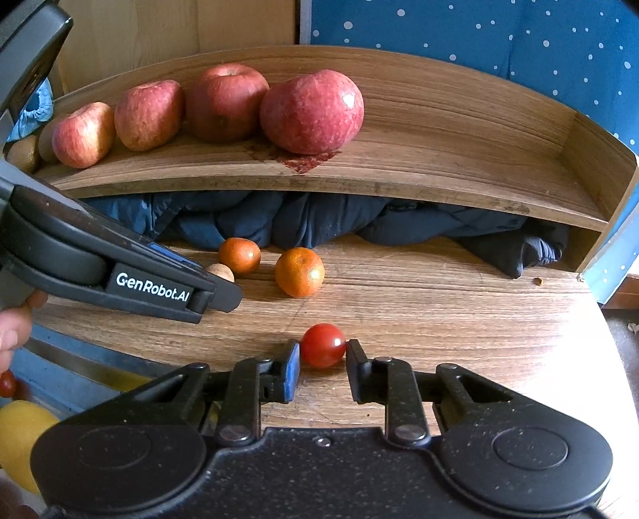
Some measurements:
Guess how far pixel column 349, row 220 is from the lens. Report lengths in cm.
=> Maybe 20.9 centimetres.
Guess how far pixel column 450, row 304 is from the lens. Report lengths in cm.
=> Maybe 19.7 centimetres.
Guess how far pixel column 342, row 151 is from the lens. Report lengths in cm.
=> Maybe 19.8 centimetres.
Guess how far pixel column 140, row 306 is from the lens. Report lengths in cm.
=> Maybe 8.0 centimetres.
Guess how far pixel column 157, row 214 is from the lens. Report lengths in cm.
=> Maybe 20.3 centimetres.
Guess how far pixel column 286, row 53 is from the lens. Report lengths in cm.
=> Maybe 19.8 centimetres.
